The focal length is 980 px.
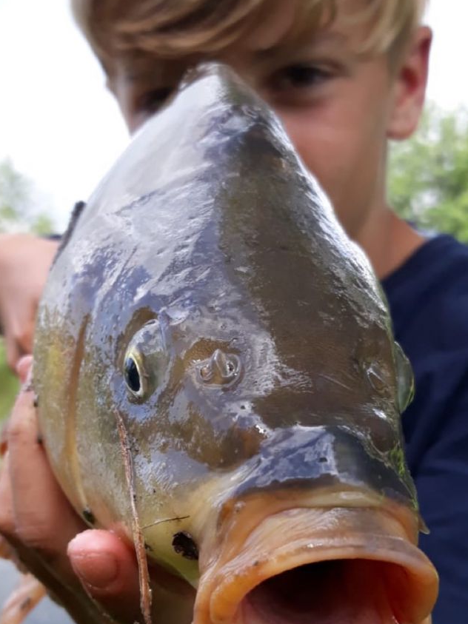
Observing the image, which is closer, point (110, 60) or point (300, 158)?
point (300, 158)

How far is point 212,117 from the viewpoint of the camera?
111cm

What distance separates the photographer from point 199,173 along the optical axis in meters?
1.02

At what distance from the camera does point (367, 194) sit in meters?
1.68

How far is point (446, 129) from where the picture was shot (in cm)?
4197

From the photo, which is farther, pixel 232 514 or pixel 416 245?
pixel 416 245

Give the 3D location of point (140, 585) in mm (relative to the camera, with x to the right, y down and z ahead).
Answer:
(-82, 239, 840)

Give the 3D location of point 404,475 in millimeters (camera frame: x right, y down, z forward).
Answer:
(130, 124, 744)

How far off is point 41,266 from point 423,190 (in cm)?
4110

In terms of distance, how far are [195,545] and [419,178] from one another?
4199cm

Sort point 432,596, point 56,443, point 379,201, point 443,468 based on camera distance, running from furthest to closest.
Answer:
point 379,201
point 443,468
point 56,443
point 432,596

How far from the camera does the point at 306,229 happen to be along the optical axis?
36.6 inches

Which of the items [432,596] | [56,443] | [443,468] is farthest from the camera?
[443,468]

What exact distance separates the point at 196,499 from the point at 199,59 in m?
1.02

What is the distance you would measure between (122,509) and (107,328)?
184 mm

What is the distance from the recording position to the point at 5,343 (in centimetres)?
192

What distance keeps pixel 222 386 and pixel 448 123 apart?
1688 inches

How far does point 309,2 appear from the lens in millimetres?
1578

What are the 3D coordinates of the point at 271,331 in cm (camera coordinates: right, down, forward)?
(3, 2, 80)

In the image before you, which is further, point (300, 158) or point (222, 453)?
point (300, 158)

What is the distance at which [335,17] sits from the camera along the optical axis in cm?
162

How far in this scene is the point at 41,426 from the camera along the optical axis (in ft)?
3.58

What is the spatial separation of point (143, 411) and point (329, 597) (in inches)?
9.6
